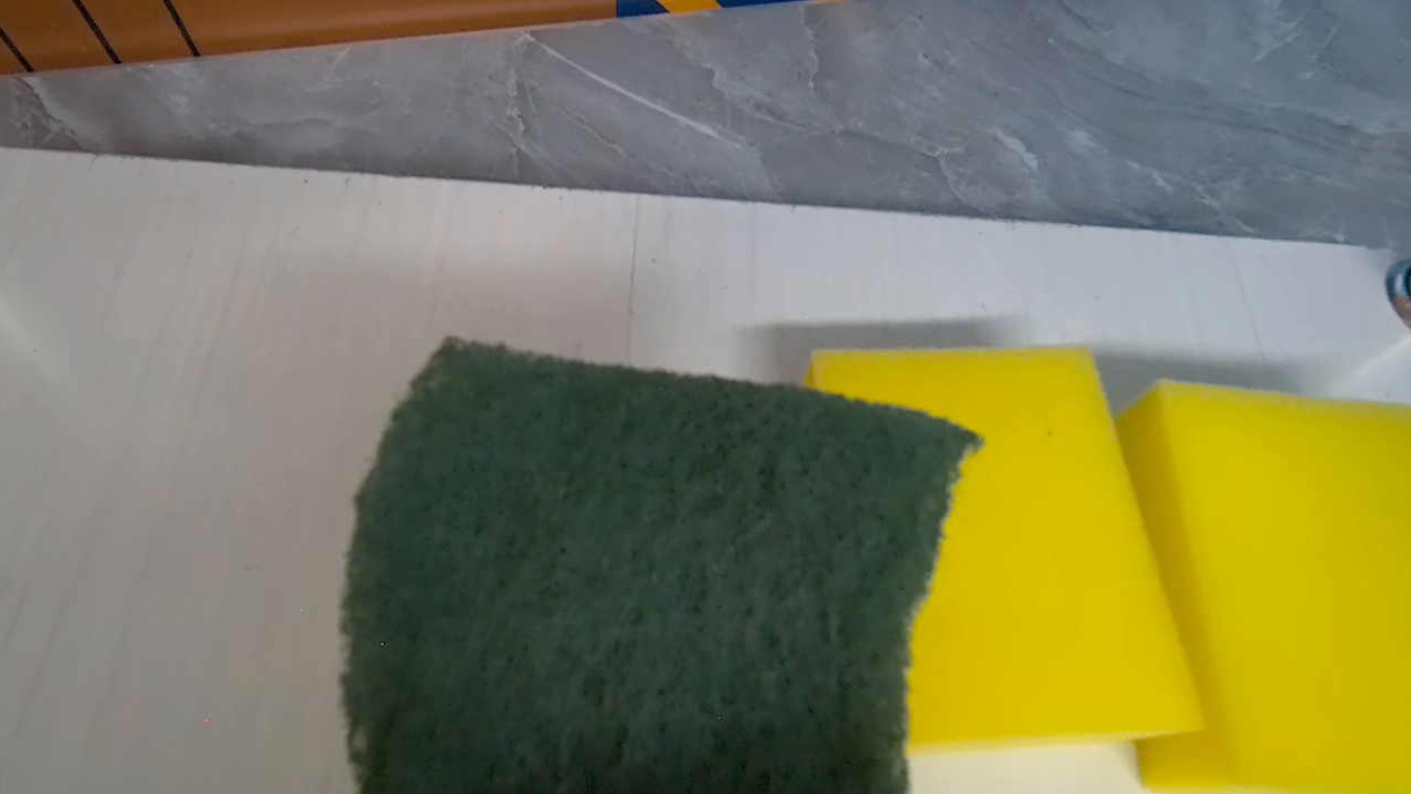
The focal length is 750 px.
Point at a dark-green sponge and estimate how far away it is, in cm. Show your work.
Pixel: (640, 638)
Edge pixels: (347, 735), (907, 764)
Size in pixels = √((907 - 347)² + (764 - 735)²) = 561 px
Actual size ≈ 6.3 cm
Depth = focal length × actual size / size in pixels = 750 × 6.3 / 561 = 8.4 cm
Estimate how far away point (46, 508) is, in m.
0.181
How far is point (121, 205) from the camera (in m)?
0.217
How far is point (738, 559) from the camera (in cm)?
8.7
